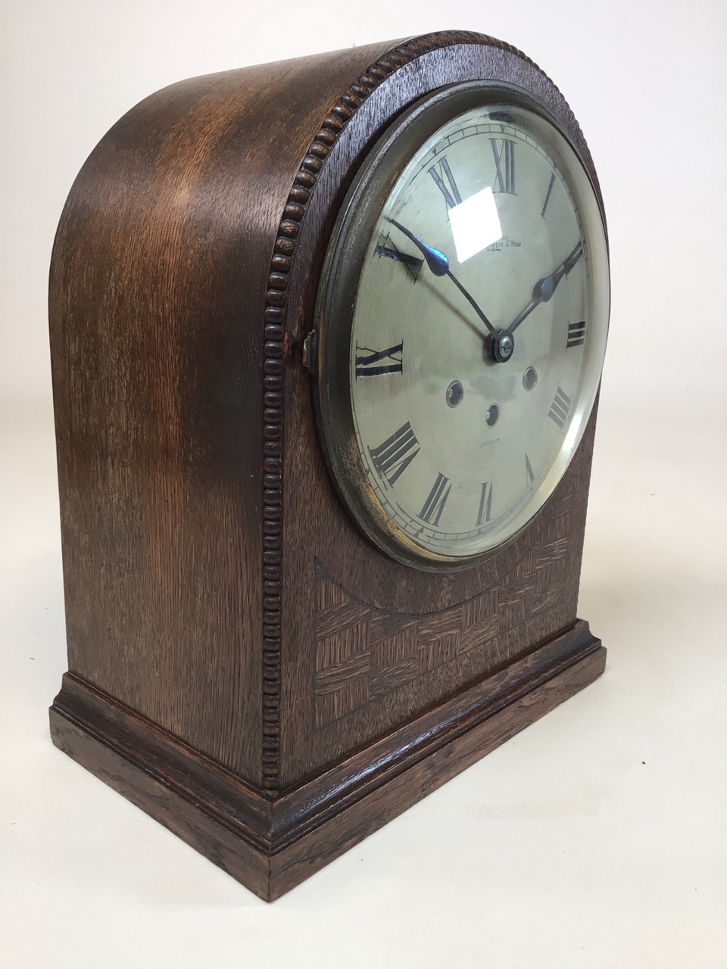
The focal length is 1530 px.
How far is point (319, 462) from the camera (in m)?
0.624
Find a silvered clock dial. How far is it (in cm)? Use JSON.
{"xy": [460, 327], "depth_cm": 65.5}
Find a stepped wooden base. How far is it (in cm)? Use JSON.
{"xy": [329, 795], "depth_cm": 66.6}
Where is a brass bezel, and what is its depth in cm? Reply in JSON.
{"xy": [344, 303], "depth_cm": 60.1}
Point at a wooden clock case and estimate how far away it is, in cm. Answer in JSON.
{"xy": [248, 498], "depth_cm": 62.0}
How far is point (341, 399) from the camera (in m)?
0.612
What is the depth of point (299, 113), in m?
0.612
